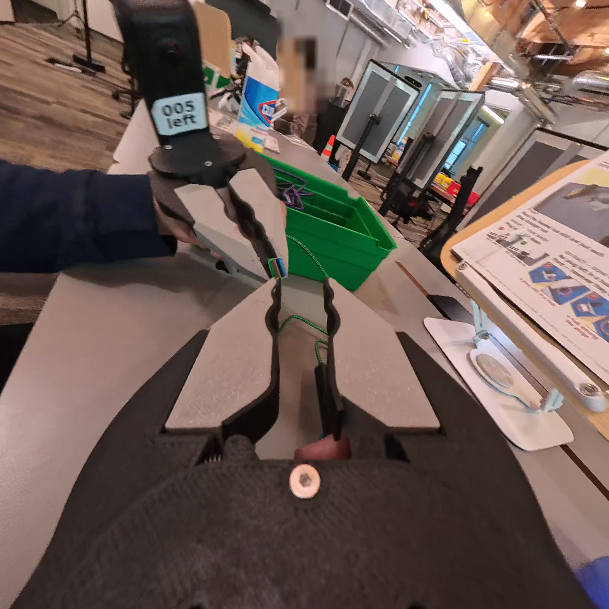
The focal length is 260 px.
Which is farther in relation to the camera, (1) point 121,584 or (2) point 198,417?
(2) point 198,417

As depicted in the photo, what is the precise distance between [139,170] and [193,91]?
0.347 m

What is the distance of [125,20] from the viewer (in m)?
0.139

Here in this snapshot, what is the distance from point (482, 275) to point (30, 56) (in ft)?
16.899

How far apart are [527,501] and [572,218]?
43.3 centimetres

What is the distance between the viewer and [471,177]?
1555 mm

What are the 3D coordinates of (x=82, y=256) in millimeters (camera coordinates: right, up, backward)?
(-223, 48, -258)

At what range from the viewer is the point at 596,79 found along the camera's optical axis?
388.0 centimetres

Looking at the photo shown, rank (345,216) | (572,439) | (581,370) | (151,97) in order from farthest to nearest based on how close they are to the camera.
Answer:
1. (345,216)
2. (572,439)
3. (581,370)
4. (151,97)

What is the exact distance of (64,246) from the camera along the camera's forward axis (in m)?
0.246

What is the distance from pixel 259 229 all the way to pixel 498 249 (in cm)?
35.9

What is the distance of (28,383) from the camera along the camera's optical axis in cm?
17.6

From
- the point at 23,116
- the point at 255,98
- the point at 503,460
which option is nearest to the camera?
the point at 503,460

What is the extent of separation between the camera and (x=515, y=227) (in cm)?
36.7

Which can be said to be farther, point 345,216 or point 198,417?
point 345,216

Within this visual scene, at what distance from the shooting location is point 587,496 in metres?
0.308

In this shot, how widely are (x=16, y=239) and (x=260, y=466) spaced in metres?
0.320

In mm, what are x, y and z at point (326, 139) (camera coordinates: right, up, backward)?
(177, 1317, -2052)

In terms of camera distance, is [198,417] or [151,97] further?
[151,97]

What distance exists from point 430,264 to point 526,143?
16.39 inches

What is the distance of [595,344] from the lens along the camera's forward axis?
26.0 centimetres

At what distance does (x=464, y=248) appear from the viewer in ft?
1.289

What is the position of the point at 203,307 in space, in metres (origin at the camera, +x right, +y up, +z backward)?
(-0.112, -0.003, -0.285)
